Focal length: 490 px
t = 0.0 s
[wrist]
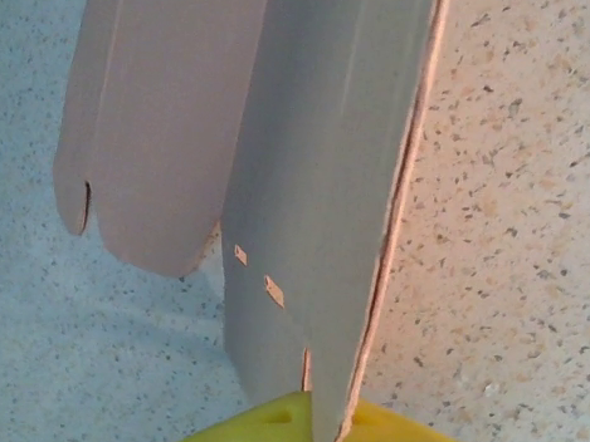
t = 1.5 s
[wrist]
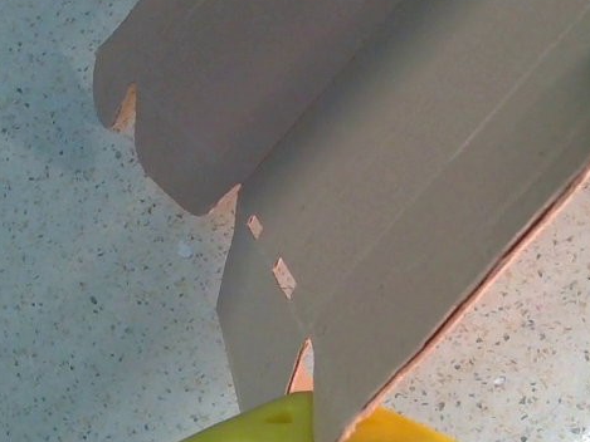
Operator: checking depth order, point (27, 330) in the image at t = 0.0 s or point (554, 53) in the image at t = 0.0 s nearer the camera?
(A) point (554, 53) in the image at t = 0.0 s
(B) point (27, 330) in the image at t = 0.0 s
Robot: (A)
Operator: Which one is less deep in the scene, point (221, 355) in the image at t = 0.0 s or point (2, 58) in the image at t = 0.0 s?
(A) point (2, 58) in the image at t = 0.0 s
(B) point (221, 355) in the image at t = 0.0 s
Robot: (B)
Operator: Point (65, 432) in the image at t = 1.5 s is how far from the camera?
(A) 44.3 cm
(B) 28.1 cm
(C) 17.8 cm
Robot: (B)
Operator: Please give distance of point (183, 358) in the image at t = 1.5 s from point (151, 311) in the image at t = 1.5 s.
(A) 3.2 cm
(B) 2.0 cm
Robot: (A)
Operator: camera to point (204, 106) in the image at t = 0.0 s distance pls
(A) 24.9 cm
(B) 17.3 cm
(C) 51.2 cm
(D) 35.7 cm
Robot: (A)
